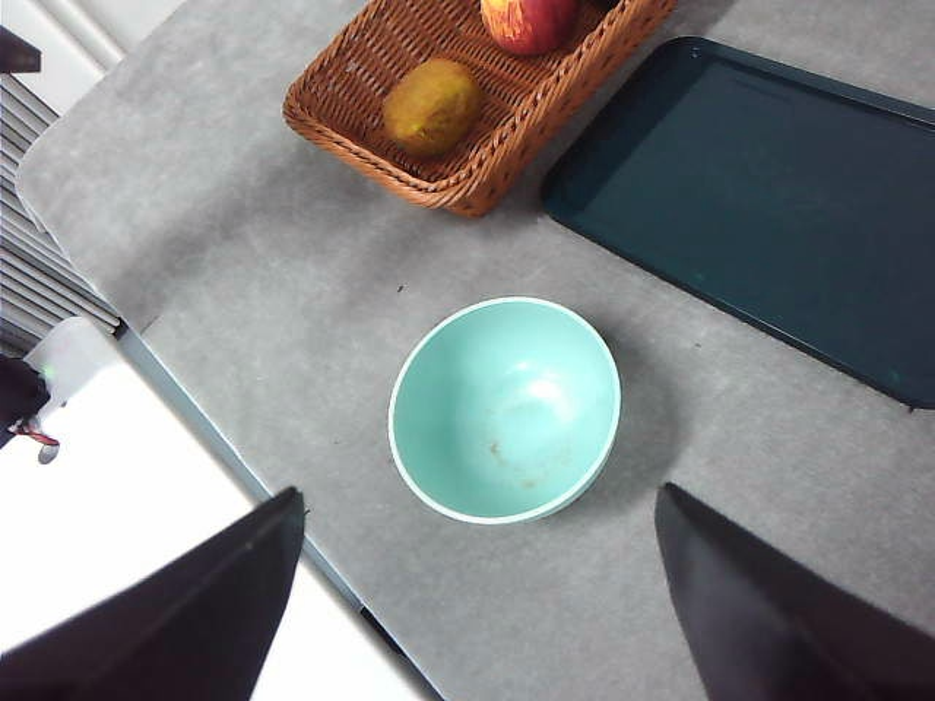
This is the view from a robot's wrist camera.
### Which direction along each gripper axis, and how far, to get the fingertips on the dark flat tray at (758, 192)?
6.5 in right / 0.7 in up / 11.4 in forward

